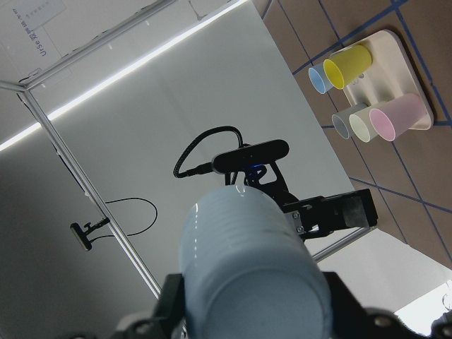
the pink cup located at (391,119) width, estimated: 6.4 centimeters
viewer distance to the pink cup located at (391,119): 63.2 centimeters
